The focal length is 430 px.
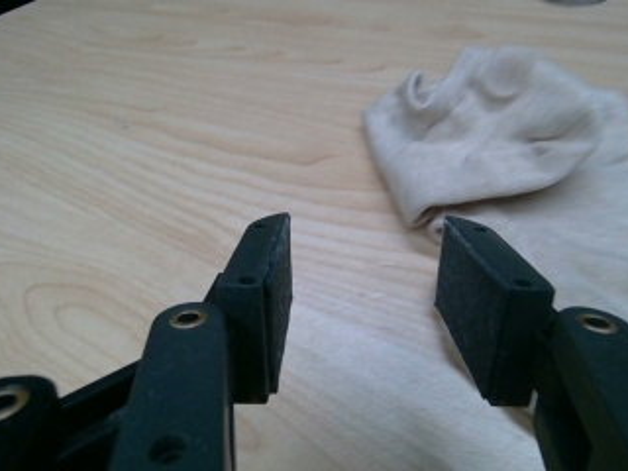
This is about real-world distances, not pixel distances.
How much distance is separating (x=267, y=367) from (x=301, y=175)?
14.3cm

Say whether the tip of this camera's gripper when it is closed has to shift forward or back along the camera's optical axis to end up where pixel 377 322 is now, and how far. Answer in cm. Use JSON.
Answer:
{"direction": "forward", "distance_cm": 3.6}

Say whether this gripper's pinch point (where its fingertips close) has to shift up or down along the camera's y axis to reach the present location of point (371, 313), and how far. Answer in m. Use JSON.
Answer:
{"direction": "down", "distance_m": 0.021}

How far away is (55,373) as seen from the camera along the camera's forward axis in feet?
0.503

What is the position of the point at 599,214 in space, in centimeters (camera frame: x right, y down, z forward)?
(11.5, -0.8, 16.6)

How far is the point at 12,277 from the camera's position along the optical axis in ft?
0.627

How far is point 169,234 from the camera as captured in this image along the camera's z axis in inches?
7.69

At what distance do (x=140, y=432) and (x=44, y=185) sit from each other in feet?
0.766

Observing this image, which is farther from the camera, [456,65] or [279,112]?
[279,112]

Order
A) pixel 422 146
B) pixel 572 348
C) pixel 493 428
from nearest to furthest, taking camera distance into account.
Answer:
pixel 572 348
pixel 493 428
pixel 422 146

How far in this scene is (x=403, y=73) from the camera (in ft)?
0.879

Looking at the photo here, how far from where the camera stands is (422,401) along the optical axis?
0.127 m

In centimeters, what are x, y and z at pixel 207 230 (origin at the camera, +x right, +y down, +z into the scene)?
(-4.8, -0.2, 19.3)

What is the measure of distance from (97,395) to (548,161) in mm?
161

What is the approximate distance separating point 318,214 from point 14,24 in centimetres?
45.6

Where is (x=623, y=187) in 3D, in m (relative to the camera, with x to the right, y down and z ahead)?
(0.131, -0.020, 0.174)

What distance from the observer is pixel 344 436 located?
124mm

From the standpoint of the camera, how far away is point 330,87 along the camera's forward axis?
0.269m

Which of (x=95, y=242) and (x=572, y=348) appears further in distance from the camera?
(x=95, y=242)

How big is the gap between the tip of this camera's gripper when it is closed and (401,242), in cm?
6.4

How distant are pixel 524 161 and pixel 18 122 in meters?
0.314

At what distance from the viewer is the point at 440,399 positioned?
12.7 centimetres

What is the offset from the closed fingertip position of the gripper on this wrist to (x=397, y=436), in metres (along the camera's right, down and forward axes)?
(0.011, 0.052, 0.010)

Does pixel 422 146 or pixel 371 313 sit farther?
pixel 422 146

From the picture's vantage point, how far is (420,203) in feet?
0.527

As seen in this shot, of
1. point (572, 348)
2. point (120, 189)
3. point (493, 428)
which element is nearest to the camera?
point (572, 348)

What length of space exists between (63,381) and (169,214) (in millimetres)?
84
